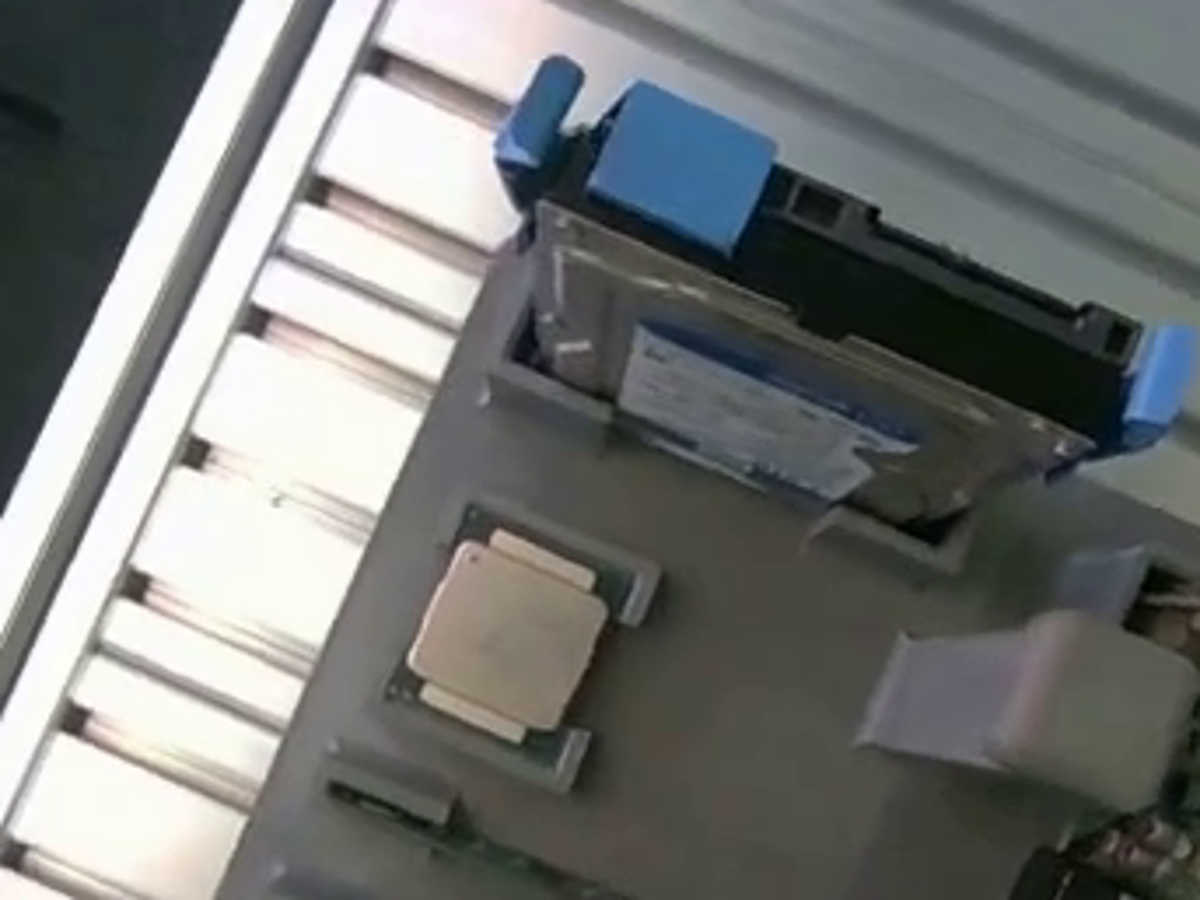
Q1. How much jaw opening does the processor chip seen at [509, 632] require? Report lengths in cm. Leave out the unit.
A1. 4.2

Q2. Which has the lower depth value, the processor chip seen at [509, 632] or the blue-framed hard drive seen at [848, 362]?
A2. blue-framed hard drive

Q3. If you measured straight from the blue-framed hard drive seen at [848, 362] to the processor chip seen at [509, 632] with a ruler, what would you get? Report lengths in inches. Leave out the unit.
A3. 5.8

